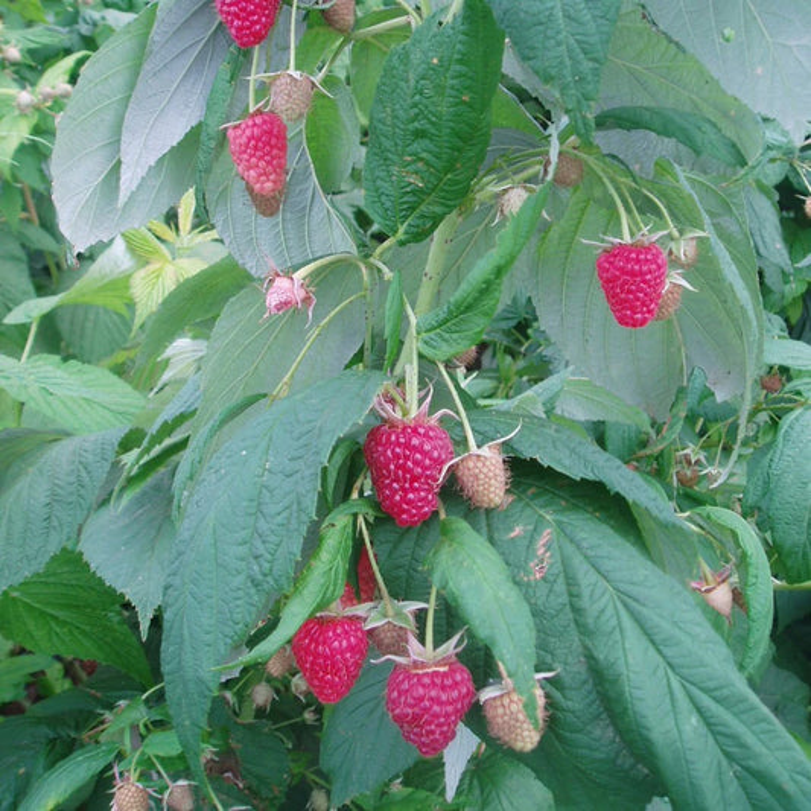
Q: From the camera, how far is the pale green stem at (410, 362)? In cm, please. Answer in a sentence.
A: The pale green stem at (410, 362) is at a depth of 31.0 cm.
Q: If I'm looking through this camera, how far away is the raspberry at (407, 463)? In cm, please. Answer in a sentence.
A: Along the camera's viewing axis, the raspberry at (407, 463) is 29.3 cm out.
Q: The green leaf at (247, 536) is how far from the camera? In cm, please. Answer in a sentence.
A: The image puts the green leaf at (247, 536) at a depth of 28.7 cm.
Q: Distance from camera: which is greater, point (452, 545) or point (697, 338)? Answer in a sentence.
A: Between point (697, 338) and point (452, 545), the one that lies farther from the camera is point (697, 338).
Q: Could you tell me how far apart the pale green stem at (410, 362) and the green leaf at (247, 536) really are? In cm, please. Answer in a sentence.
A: distance from the pale green stem at (410, 362) to the green leaf at (247, 536) is roughly 5.7 cm
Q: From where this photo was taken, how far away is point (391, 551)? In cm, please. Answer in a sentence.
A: The estimated depth of point (391, 551) from the camera is 31.1 cm.
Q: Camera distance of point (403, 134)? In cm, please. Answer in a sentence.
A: The camera sees point (403, 134) at a depth of 30.9 cm.
